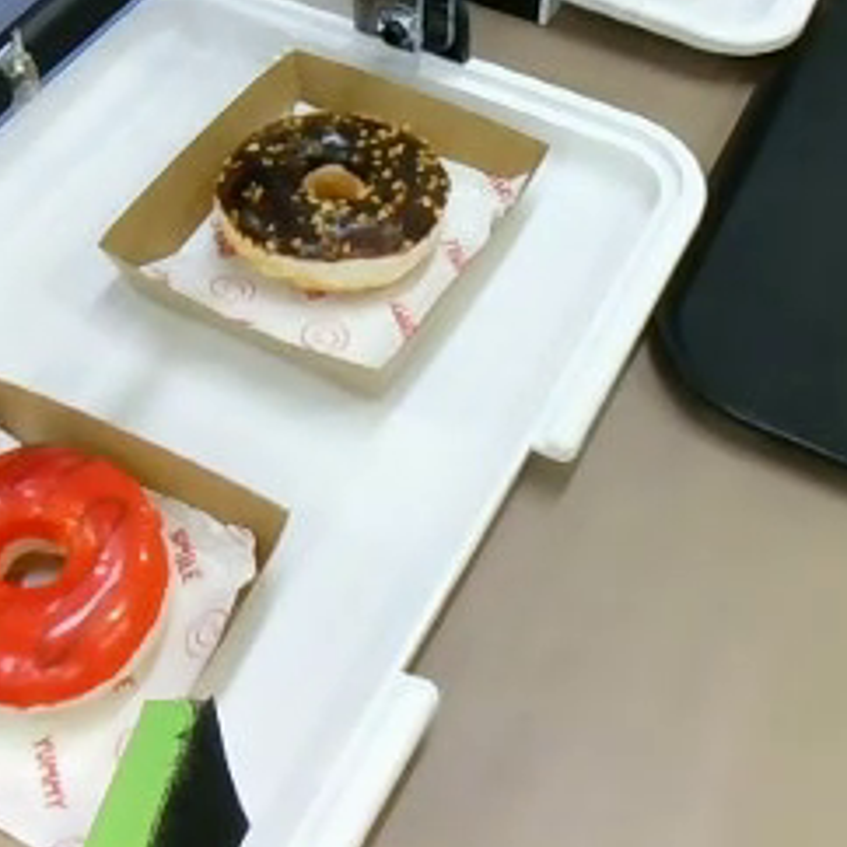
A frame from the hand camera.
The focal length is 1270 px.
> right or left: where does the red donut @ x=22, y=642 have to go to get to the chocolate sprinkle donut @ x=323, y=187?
right
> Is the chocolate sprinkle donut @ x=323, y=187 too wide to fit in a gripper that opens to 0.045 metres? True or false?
true
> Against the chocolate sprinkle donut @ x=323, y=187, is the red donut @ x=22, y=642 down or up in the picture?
down
